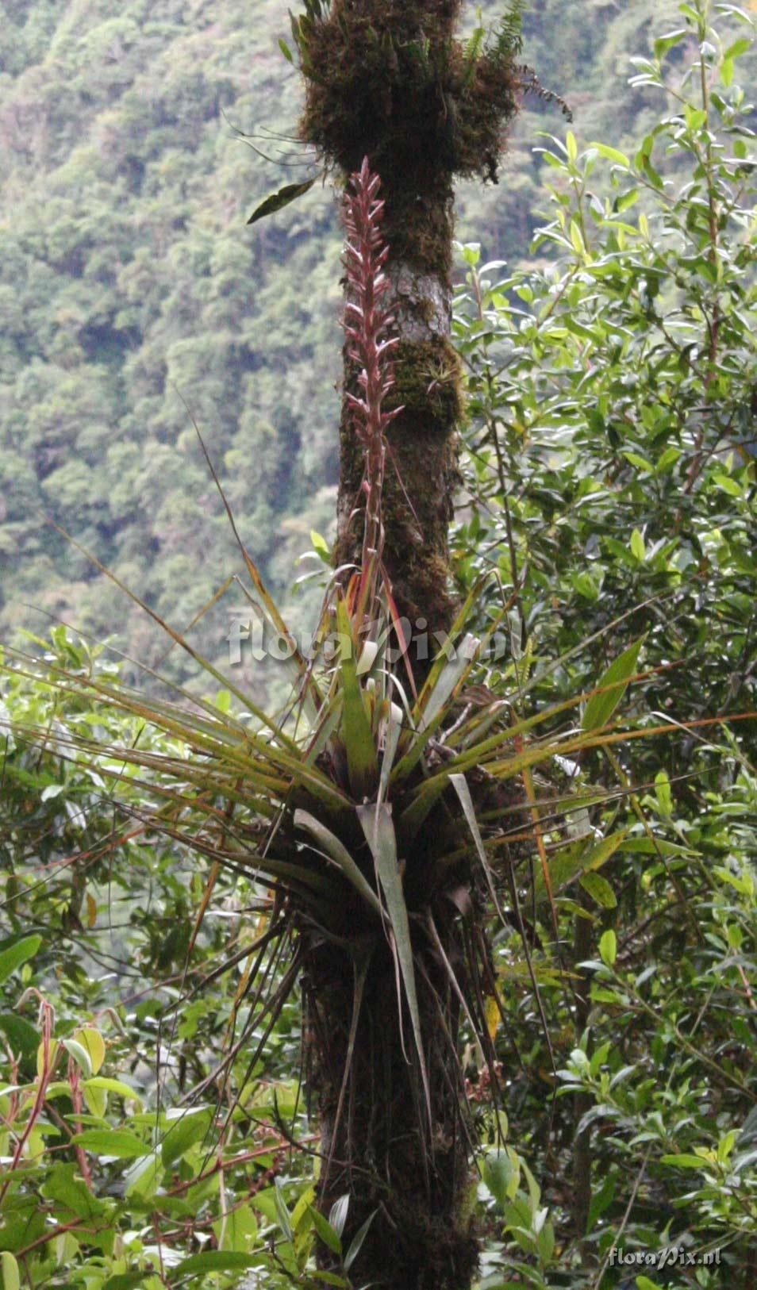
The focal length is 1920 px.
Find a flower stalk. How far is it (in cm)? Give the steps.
Position in the image: (370, 362)
Endpoints: (366, 158), (374, 618)
Apparent size = sqrt((374 - 366)**2 + (618 - 158)**2) = 460 px
Real size ~ 66.3 cm
Distance = focal length * real size / apparent size = 1920 * 66.3 / 460 = 276.7 cm
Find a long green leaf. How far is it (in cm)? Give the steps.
Position in the image: (396, 914)
Endpoints: (375, 805), (430, 1120)
Apparent size = sqrt((430 - 375)**2 + (1120 - 805)**2) = 320 px
Real size ~ 41.8 cm
Distance = focal length * real size / apparent size = 1920 * 41.8 / 320 = 250.8 cm
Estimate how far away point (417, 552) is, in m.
3.10
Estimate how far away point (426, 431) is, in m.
3.20
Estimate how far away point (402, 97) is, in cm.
323.9
